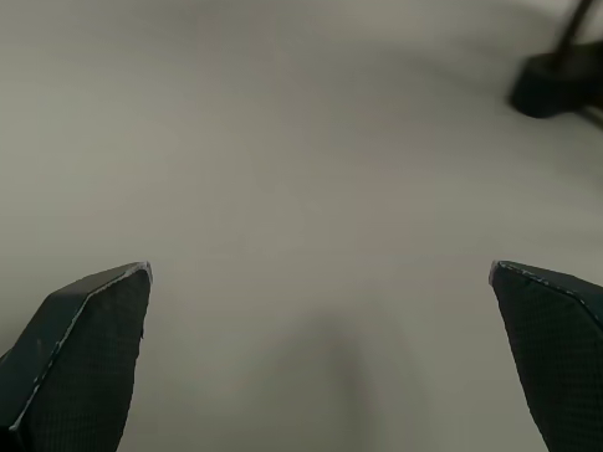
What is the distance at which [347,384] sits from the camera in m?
0.129

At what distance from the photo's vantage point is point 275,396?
12.3 centimetres

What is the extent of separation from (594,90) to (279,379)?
22.9 cm

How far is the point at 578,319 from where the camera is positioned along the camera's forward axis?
0.075m

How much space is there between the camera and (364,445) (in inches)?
4.55

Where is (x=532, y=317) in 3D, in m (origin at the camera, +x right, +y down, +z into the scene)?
(0.041, 0.016, 0.089)

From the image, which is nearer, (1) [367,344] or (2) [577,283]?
(2) [577,283]

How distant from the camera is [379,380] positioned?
0.129m

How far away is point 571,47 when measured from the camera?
249 millimetres

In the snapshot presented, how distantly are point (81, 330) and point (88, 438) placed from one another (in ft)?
0.052

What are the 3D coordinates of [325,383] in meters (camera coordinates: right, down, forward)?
(0.006, 0.041, 0.128)

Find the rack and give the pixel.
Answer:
[587,67]

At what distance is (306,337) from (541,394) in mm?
65

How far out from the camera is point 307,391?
126 millimetres

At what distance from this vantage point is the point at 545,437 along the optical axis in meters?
0.085

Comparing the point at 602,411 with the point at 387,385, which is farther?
the point at 387,385
